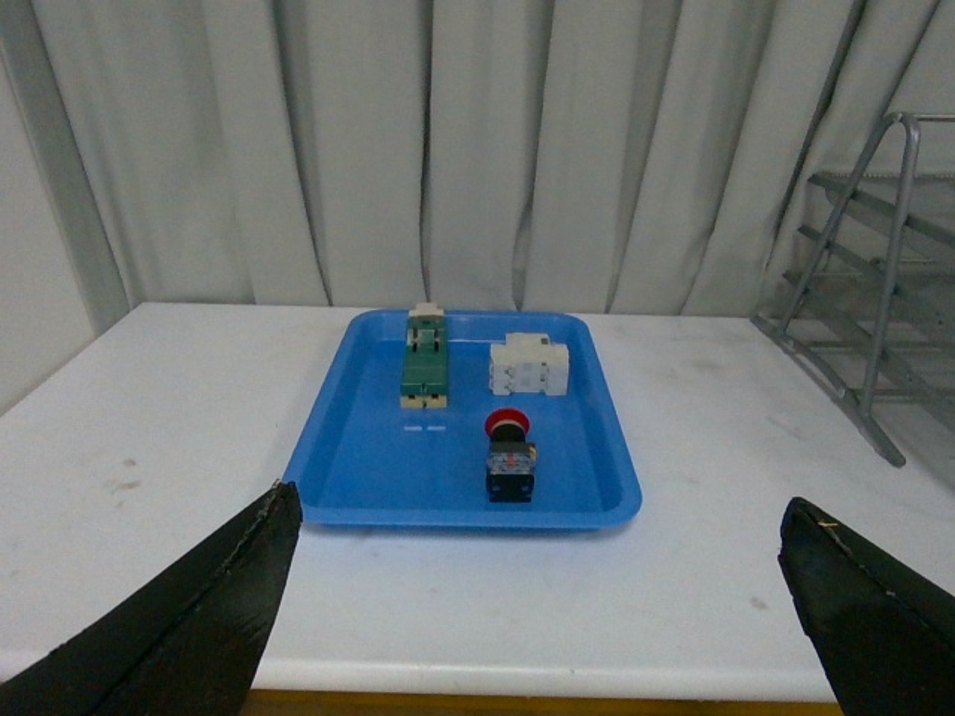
**Question:** How far to the left or right of where the gripper is pointing is the blue tray at pixel (382, 463)? In cm, please.
**Answer:** left by 8.7 cm

**Question:** how far till the fingertips are even with the blue tray at pixel (382, 463)
In cm, please.
**Answer:** 31.4 cm

